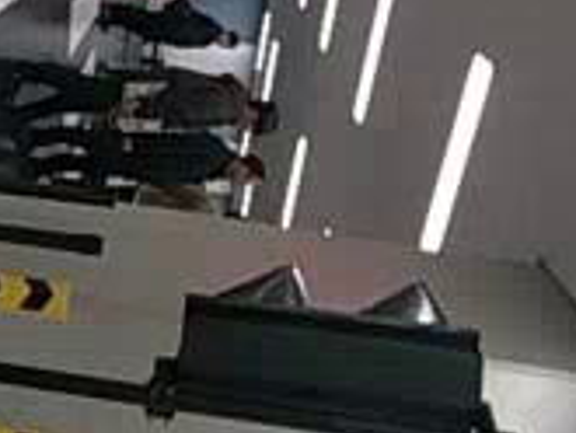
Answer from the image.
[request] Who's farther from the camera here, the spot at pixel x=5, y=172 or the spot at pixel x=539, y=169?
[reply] The spot at pixel x=5, y=172.
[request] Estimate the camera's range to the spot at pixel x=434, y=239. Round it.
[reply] 478 centimeters.
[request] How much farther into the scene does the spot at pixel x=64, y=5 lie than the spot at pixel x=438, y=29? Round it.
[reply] 83 centimeters.
